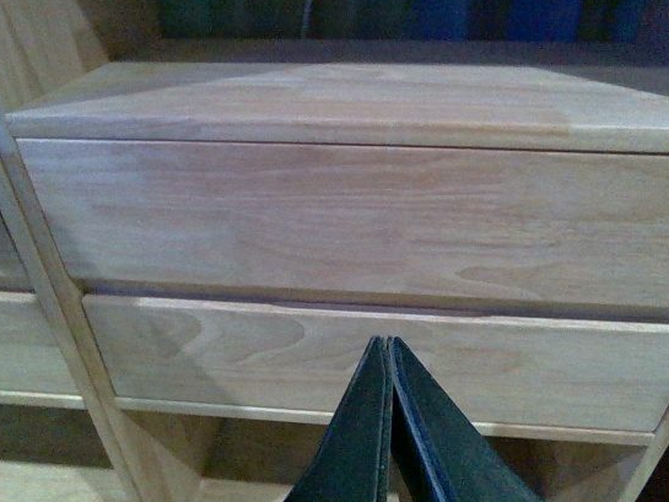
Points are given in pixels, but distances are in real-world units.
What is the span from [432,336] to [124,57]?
42.3cm

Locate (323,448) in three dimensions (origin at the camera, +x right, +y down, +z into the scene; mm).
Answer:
(-2, 28, 68)

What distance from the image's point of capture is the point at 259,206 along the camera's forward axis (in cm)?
37.4

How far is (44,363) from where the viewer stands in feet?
1.691

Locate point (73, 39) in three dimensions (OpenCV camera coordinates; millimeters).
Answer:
(-229, -185, 427)

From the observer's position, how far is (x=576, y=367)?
441mm

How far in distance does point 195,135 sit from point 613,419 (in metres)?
0.467

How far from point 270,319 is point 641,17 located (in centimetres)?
53.6

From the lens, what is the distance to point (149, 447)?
656 mm

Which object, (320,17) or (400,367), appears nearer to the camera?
(400,367)

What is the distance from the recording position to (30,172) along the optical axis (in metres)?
0.378

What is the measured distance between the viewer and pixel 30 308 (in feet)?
1.541

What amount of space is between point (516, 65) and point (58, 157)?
0.414m

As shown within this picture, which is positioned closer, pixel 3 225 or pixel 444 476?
pixel 444 476

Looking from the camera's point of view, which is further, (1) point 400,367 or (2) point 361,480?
(1) point 400,367

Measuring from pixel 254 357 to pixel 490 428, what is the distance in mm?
252

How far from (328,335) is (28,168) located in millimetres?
279

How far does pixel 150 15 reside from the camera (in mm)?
574

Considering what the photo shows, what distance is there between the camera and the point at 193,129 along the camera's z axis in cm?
34.4

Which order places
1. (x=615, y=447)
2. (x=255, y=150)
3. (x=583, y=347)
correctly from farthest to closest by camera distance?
(x=615, y=447), (x=583, y=347), (x=255, y=150)

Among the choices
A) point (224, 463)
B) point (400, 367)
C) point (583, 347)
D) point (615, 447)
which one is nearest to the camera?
point (400, 367)

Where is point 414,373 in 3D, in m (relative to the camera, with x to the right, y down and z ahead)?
(0.014, 0.021, 0.085)

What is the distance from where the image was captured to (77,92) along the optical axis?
39.8 centimetres
